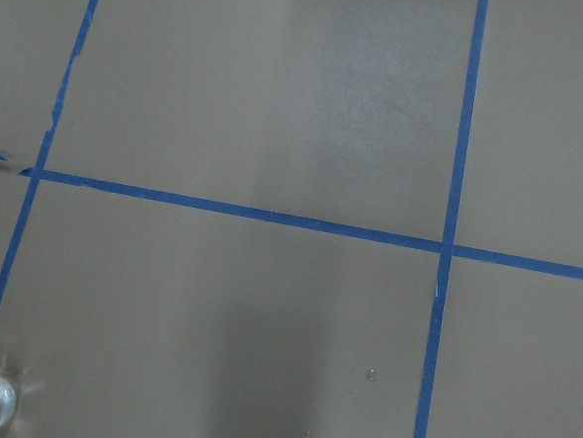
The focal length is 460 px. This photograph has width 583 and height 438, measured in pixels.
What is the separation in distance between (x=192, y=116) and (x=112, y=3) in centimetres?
16.1

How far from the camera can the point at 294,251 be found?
0.418m

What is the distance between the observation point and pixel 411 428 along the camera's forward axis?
38.1 cm

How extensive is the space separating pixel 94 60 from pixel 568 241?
489 mm

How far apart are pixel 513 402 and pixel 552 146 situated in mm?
229

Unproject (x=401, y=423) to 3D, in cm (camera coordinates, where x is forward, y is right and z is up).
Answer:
(38.2, 9.2, -17.1)

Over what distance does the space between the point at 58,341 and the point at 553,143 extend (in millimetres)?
489

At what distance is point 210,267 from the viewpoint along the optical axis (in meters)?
0.420

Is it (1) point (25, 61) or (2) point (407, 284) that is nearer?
(2) point (407, 284)

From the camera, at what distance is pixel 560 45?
440mm

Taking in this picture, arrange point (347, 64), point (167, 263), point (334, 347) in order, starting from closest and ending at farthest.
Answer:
point (334, 347) → point (167, 263) → point (347, 64)

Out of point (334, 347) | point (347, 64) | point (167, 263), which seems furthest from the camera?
point (347, 64)

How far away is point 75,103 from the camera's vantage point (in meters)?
0.465

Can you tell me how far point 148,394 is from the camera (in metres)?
0.401

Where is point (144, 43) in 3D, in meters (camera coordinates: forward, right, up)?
(0.473, -0.152, 0.182)

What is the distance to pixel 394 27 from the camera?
0.457 metres

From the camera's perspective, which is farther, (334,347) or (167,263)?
(167,263)

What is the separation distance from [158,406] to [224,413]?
0.059 m

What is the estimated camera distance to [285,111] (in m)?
0.447

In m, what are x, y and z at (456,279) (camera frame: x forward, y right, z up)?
(0.403, 0.145, -0.053)

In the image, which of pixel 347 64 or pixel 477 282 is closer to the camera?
pixel 477 282

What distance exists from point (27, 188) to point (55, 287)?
0.105 meters

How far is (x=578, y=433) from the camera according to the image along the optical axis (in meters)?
0.371
